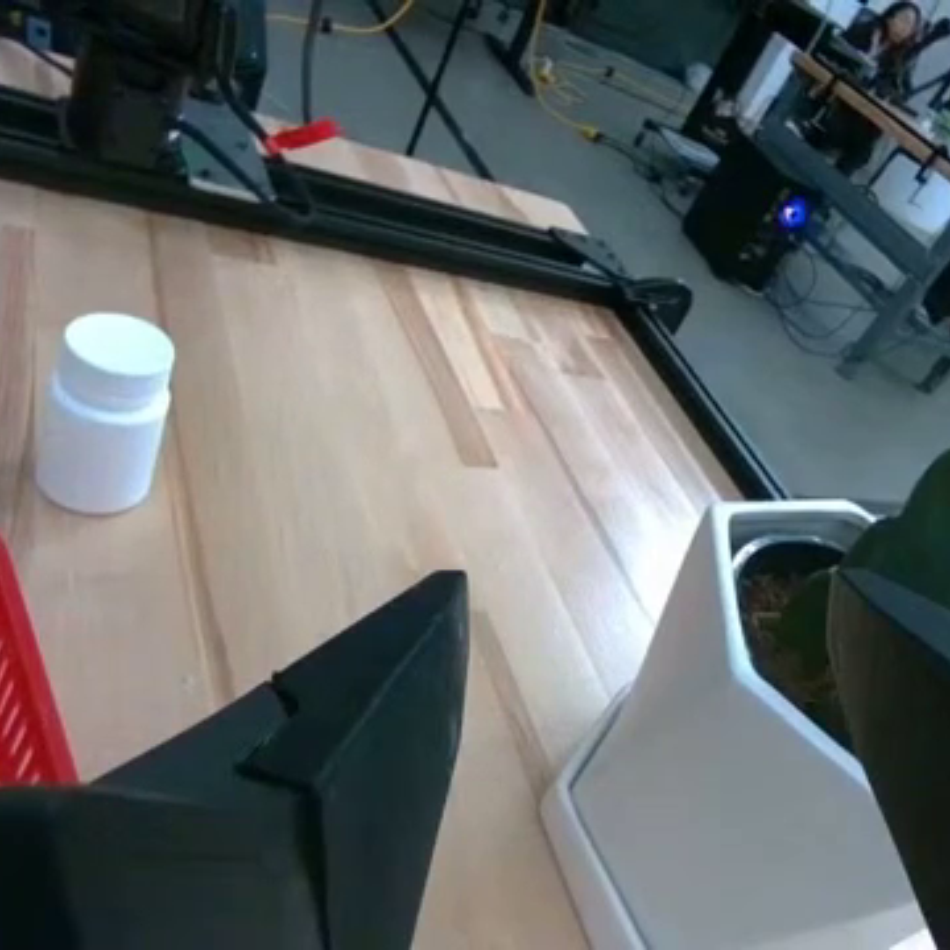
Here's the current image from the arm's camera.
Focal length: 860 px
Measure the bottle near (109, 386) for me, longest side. Roughly 78 mm at its longest.
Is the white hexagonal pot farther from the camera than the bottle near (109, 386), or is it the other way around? I think the bottle.
